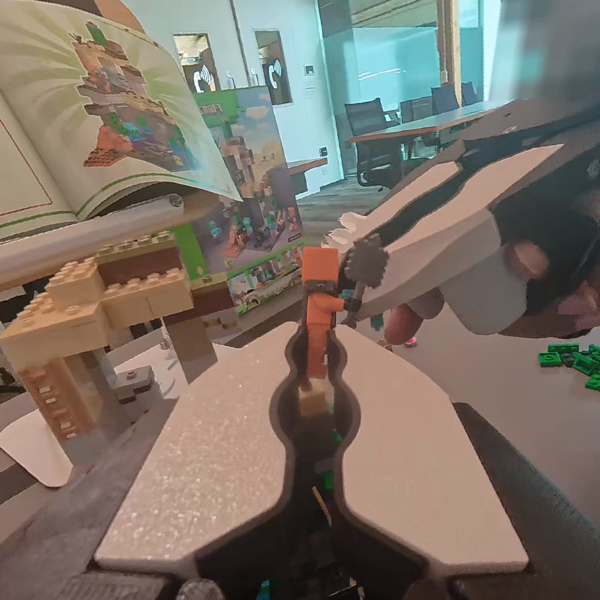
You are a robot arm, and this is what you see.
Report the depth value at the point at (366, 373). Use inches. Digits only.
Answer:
4.0
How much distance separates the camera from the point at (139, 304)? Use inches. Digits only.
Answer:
7.0
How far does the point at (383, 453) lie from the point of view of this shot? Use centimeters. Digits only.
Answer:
7.7
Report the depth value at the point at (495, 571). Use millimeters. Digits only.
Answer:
56
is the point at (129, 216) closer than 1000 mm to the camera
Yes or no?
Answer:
yes
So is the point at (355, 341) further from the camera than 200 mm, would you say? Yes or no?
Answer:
no
